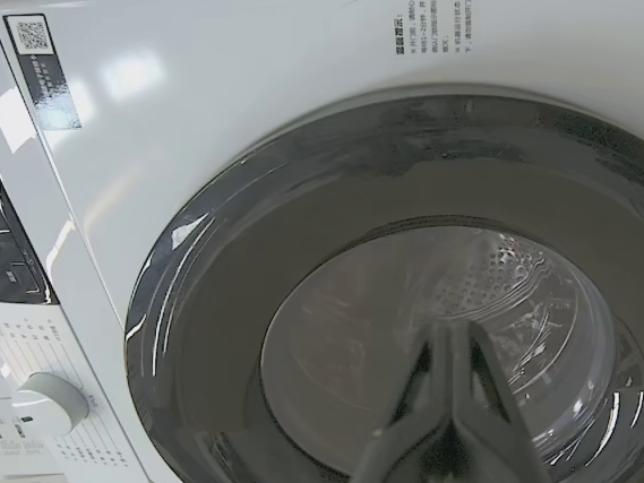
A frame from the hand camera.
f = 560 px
I need to know if the surface at x=18, y=200 is closer than 96 centimeters to the camera.
(A) No
(B) Yes

B

Please tell me the depth of the surface at x=173, y=380 as seen from the camera.
(A) 46.4 centimeters
(B) 30.3 centimeters
(C) 19.8 centimeters

A

I want the one farther from the camera, the surface at x=394, y=344 or the surface at x=376, y=182.
(A) the surface at x=394, y=344
(B) the surface at x=376, y=182

A

How far is the surface at x=233, y=333 from where the picture was taken?
(A) 44.9 centimeters
(B) 73.1 centimeters

A

